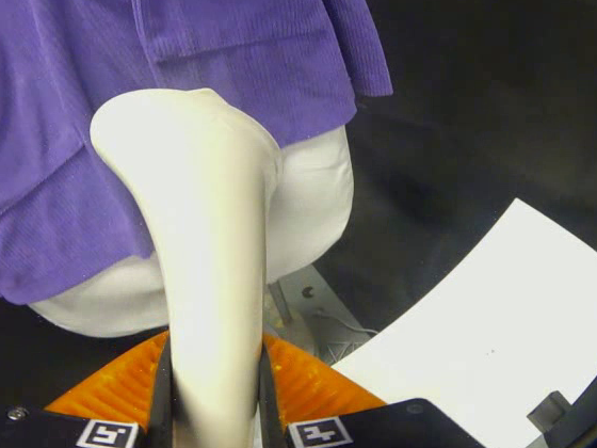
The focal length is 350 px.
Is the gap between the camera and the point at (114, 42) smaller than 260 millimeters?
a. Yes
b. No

a. Yes

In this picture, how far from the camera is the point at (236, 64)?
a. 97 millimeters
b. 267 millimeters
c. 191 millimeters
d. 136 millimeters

c. 191 millimeters

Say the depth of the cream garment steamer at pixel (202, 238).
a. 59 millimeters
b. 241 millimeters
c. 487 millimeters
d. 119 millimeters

d. 119 millimeters

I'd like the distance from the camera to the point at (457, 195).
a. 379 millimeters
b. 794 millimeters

b. 794 millimeters

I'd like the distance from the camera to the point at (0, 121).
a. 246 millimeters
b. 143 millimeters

b. 143 millimeters

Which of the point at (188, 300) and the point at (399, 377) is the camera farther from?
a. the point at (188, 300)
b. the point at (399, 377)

b. the point at (399, 377)

